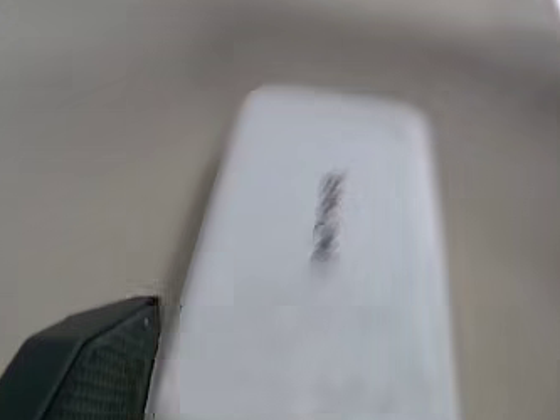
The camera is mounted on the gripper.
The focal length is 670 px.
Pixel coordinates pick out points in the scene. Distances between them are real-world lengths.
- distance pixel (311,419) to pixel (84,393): 0.09 m
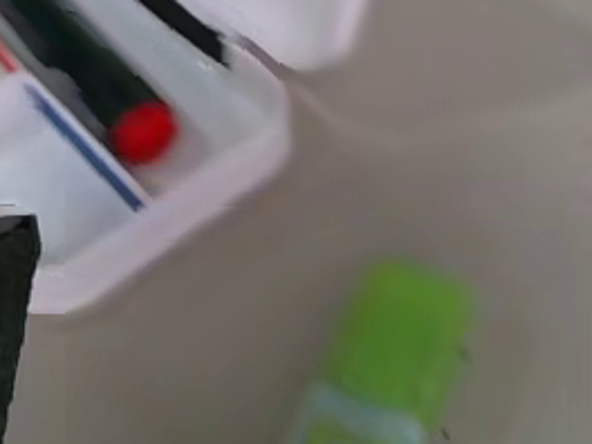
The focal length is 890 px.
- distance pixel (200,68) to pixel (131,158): 0.04 m
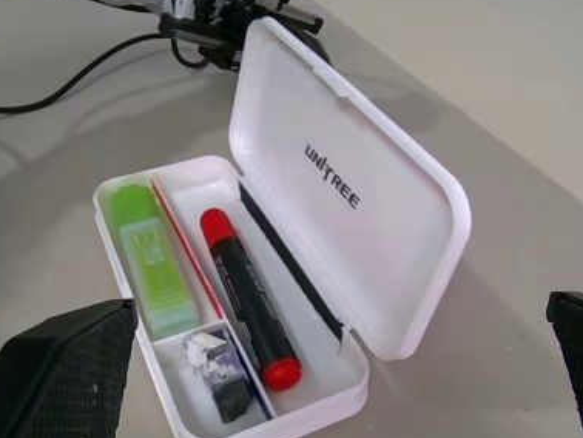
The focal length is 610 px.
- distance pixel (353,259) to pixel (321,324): 0.04 m
